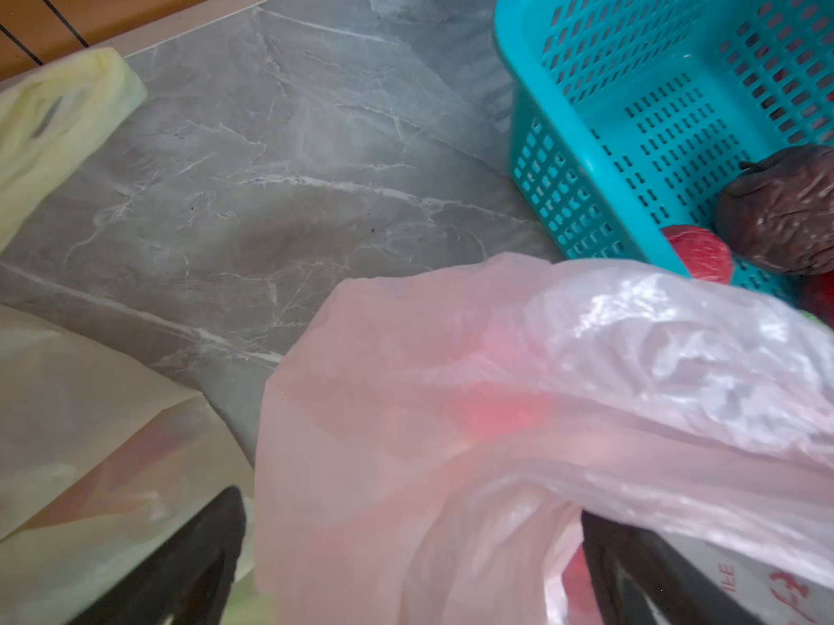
[request] how far ahead of the gripper tips is the teal basket at <662, 89> along its axis
A) 0.267 m B) 0.141 m
[reply] A)
[request] left or right for the teal basket at <662, 89>
A) left B) right
[reply] B)
[request] Is the wrinkled red fruit at <703, 252> still farther away than 0.11 m along the line the tool tip is pointing?
A) No B) Yes
[reply] B)
[request] From the jaws, how far left or right is the wrinkled red fruit at <703, 252>?
A) left 0.171 m B) right 0.171 m
[reply] B)
